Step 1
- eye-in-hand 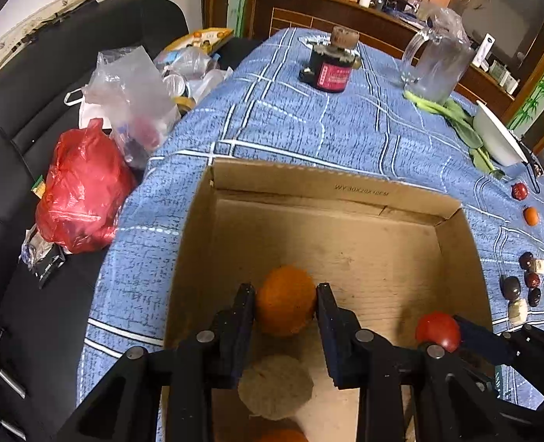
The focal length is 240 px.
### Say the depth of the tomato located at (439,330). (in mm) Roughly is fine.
About 104 mm

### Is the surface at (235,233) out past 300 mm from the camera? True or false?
False

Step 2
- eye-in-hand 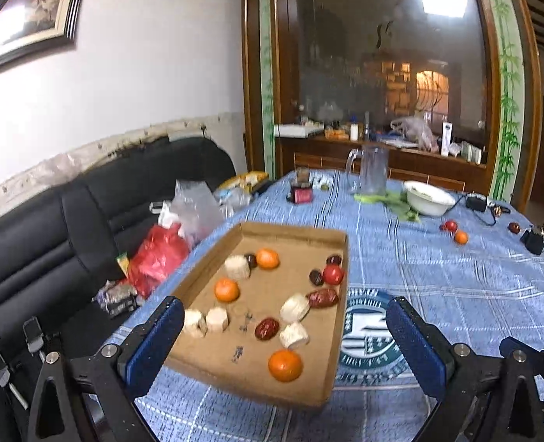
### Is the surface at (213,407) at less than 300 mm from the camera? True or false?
True

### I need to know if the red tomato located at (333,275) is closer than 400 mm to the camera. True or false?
True

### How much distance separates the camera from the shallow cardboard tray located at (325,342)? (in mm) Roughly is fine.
About 243 mm

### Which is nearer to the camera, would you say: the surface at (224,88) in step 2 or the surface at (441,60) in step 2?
The surface at (441,60) in step 2

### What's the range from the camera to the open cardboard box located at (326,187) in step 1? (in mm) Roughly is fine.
About 155 mm

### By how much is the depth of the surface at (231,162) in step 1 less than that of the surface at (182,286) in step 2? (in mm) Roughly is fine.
159 mm

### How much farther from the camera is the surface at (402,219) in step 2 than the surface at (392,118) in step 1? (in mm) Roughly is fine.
249 mm

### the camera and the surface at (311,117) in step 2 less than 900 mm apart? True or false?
False

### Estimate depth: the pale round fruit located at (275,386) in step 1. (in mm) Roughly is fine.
About 86 mm

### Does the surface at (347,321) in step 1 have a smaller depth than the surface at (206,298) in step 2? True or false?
True

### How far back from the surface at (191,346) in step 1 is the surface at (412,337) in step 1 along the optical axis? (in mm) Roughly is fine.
About 61 mm

